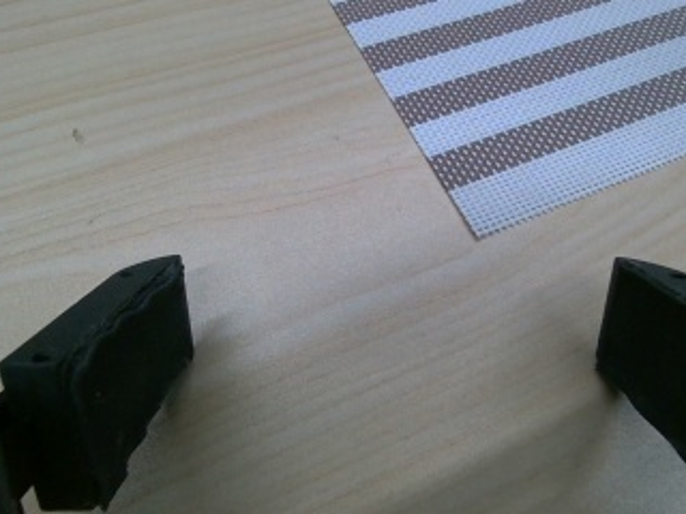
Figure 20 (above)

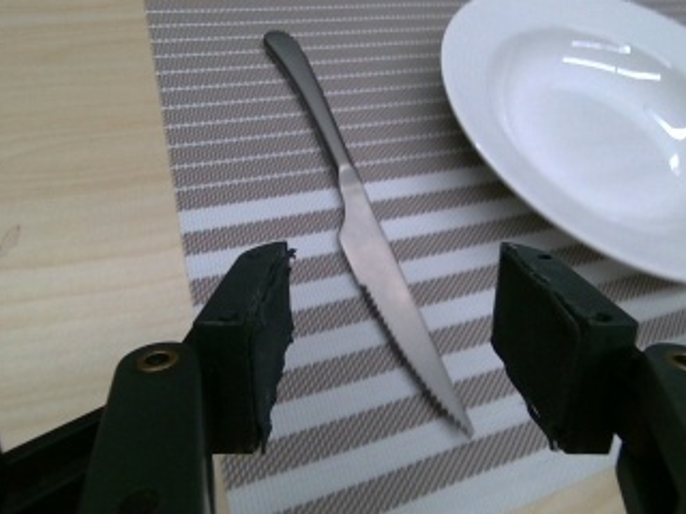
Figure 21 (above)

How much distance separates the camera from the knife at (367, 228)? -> Approximately 0.213 metres.
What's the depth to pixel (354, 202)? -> Approximately 0.219 metres.
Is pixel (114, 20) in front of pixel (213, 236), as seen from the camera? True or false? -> False.
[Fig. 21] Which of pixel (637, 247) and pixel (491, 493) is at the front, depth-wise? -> Pixel (491, 493).
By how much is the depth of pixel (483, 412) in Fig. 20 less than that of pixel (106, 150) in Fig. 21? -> 0.120 metres.
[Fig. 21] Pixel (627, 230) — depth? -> Approximately 0.207 metres.
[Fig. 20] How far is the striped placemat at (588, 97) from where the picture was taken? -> Approximately 0.131 metres.
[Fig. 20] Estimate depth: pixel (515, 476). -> Approximately 0.088 metres.
